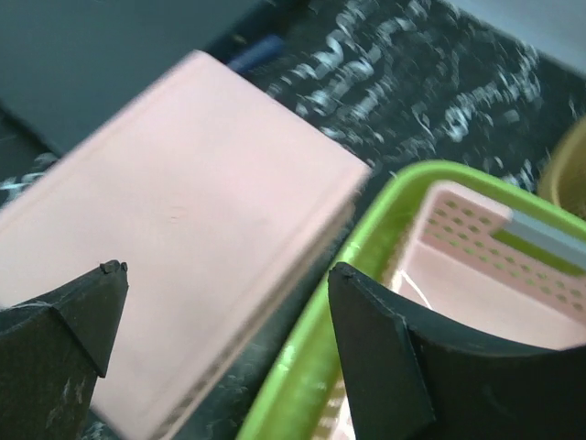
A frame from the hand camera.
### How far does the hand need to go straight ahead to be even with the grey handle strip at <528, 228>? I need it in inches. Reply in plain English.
Moving straight along its axis, the tool tip reaches the level of the grey handle strip at <528, 228> after 4.3 in.

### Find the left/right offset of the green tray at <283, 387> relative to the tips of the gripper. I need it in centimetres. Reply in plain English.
For the fingers to line up with the green tray at <283, 387>, the hand should shift 3.5 cm to the right.

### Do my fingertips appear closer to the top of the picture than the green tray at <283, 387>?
Yes.

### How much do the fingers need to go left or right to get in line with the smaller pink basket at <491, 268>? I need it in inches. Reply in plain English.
Compared with the fingertips, the smaller pink basket at <491, 268> sits off to the side by 9.3 in to the right.

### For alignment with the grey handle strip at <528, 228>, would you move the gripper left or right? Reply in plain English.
The lateral correction needed for the grey handle strip at <528, 228> is to the right.

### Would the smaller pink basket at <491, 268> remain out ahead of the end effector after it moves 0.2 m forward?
No

